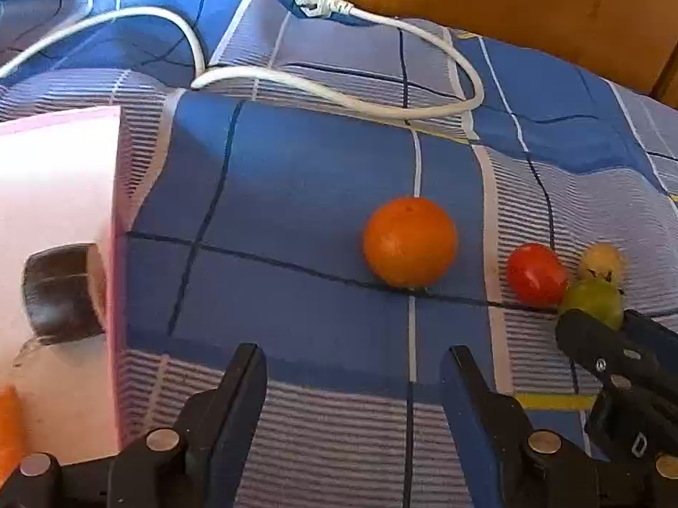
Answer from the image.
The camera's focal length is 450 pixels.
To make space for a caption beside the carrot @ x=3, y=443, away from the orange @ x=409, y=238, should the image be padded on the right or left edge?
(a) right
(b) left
b

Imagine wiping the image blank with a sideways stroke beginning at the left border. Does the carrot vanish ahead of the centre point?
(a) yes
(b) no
a

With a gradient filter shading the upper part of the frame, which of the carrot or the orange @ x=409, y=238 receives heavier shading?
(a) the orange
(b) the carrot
a

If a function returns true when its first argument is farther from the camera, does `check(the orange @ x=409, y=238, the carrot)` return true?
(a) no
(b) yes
b

